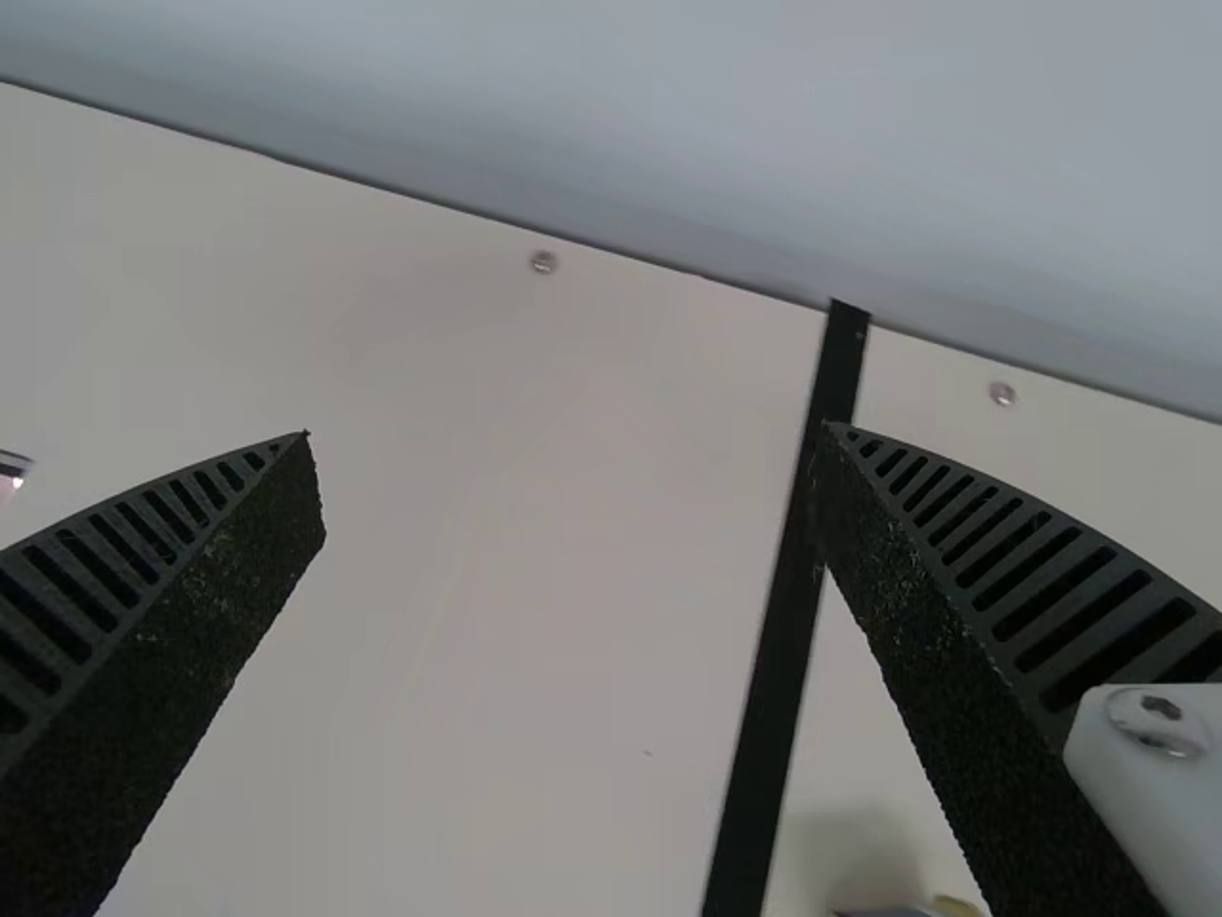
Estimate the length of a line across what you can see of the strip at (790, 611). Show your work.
True size ≈ 2.3 cm
Endpoints: (767, 607), (816, 617)
Size in pixels = √((816 - 767)² + (617 - 607)²) = 50 px
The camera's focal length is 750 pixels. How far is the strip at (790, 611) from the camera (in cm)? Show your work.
Distance from the camera = focal length × true size / size in pixels = 750 × 2.3 / 50 = 34.5 cm
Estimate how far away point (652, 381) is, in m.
0.391
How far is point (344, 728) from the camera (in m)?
0.317
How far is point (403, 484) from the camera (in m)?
0.360
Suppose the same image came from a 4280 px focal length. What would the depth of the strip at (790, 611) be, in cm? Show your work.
Distance from the camera = focal length × true size / size in pixels = 4280 × 2.3 / 50 = 196.9 cm
